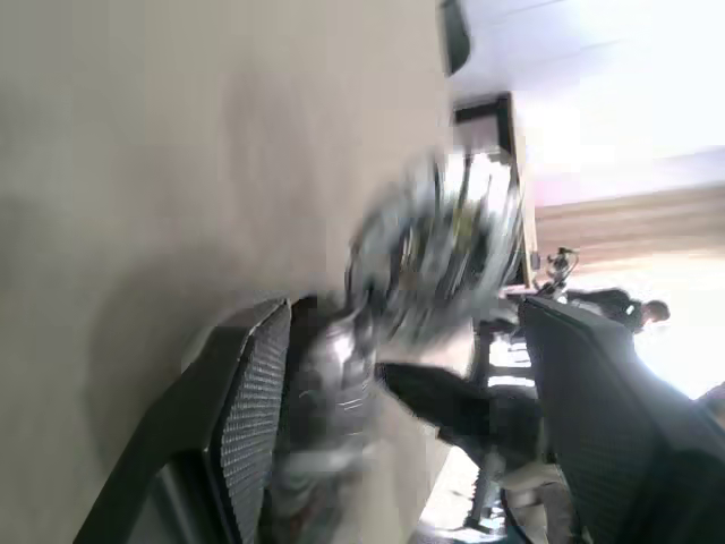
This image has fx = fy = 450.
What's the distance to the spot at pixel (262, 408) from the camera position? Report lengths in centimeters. 7.8 cm
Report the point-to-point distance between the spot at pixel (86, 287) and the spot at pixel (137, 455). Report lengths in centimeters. 7.7 cm
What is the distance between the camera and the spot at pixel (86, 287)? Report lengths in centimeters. 11.9 cm
